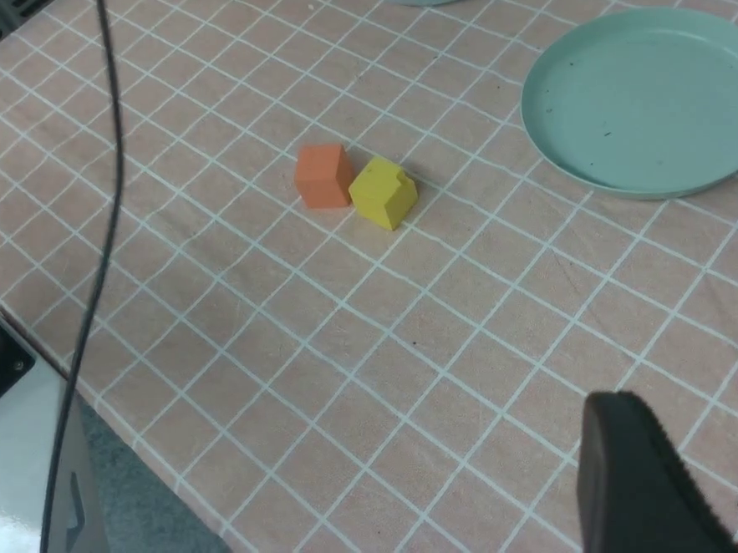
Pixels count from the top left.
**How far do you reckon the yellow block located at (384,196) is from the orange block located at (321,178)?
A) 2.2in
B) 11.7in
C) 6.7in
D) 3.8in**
A

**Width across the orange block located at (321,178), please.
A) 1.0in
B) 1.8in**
B

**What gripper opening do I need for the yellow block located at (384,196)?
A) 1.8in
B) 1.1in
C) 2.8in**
A

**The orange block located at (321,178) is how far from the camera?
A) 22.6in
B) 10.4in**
A

